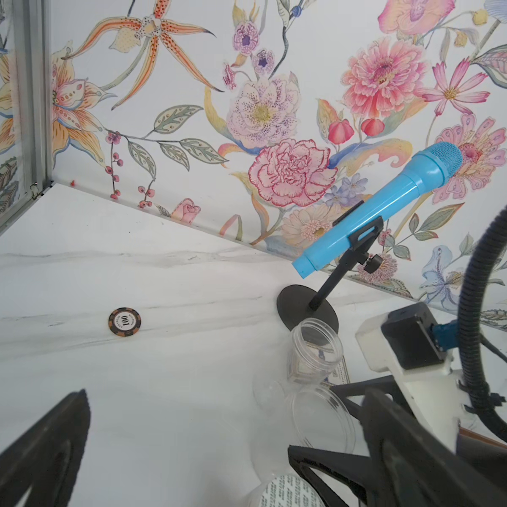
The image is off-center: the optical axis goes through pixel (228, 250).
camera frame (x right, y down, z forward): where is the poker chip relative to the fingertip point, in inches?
(-5.2, 1.5, 10.7)
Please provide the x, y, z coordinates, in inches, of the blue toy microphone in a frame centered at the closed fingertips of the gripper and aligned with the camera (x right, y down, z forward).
(9.7, -5.6, 9.5)
